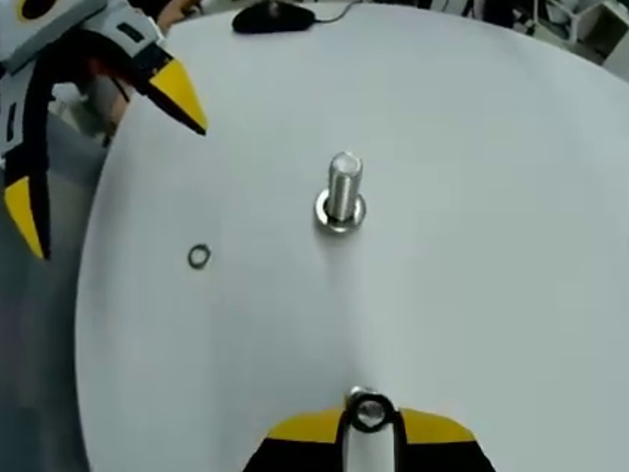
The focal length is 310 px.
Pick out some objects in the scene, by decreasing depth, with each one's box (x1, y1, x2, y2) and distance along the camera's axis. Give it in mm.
black computer mouse: [232, 0, 317, 34], 286 mm
metal washer: [315, 188, 366, 234], 208 mm

